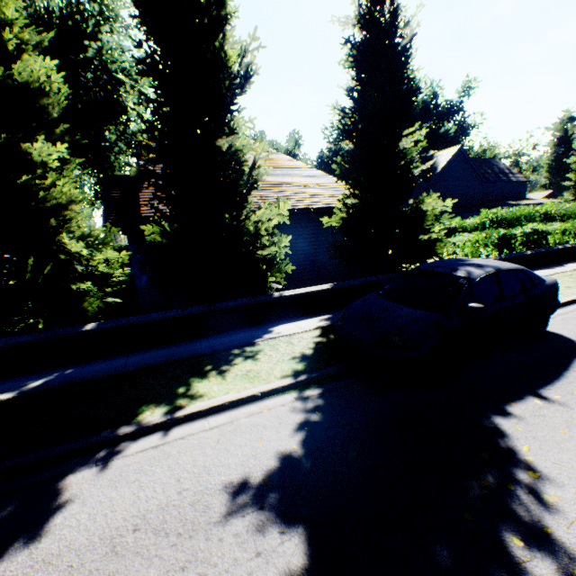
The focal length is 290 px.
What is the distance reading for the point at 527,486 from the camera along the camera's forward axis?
2773mm

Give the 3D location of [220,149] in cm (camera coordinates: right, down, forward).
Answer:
(-198, -409, 852)

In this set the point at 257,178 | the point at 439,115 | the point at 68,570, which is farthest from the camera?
the point at 439,115

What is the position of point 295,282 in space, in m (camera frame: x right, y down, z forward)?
(0.34, -0.26, 12.92)

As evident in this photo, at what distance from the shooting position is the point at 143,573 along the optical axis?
231cm

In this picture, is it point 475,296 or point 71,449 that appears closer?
point 71,449

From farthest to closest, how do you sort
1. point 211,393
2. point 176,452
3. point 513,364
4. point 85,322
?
1. point 85,322
2. point 513,364
3. point 211,393
4. point 176,452

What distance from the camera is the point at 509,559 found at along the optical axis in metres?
2.20

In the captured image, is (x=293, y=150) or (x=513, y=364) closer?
(x=513, y=364)

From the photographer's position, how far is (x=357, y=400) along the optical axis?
4391mm

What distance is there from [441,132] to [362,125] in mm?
44277

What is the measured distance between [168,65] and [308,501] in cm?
945

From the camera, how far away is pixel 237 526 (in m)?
2.63

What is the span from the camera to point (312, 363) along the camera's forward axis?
5.46 meters

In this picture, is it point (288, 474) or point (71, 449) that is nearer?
point (288, 474)

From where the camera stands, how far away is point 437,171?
35.5 m

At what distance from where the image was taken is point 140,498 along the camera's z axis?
301cm

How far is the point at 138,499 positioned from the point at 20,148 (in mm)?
7536

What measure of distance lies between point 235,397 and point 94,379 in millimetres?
3093

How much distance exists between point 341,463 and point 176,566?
177 cm

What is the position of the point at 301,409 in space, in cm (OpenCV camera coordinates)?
(21, 181, 427)

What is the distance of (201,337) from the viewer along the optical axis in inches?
290

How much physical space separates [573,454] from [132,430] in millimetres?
5281
